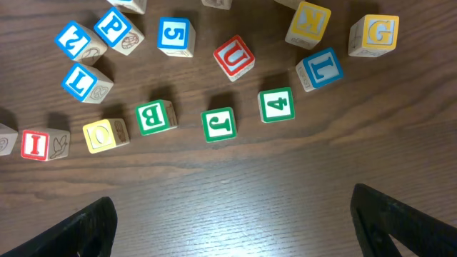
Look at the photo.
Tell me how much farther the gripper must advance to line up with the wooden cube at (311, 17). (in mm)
approx. 165 mm

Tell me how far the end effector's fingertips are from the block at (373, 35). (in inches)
approx. 8.4 in

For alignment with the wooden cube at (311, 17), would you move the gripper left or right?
right

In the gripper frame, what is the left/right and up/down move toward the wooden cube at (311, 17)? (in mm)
78 mm to the right and 75 mm up

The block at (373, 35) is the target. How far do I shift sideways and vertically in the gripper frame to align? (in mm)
133 mm to the right and 61 mm up

